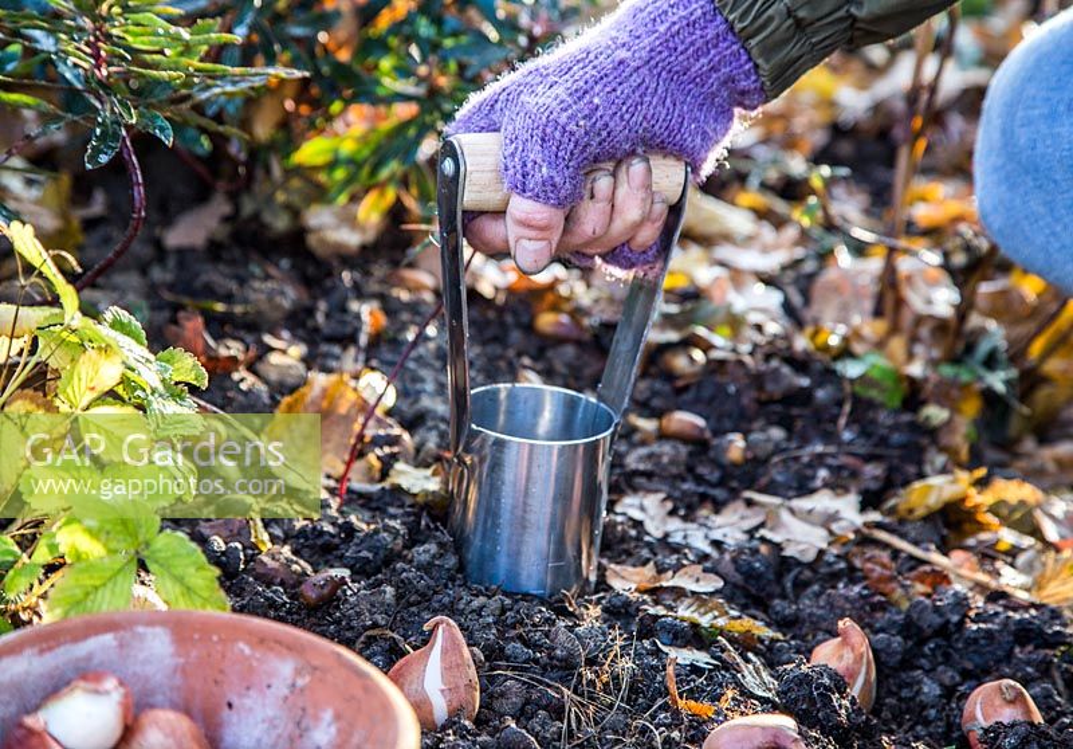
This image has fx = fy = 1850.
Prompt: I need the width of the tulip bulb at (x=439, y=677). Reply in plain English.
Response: Measured across, the tulip bulb at (x=439, y=677) comes to 0.037 metres.

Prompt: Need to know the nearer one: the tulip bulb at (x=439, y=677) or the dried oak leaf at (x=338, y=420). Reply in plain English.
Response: Out of the tulip bulb at (x=439, y=677) and the dried oak leaf at (x=338, y=420), closest to the camera is the tulip bulb.

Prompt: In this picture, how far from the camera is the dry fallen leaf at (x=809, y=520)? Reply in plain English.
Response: The camera sees the dry fallen leaf at (x=809, y=520) at a depth of 1.008 metres.

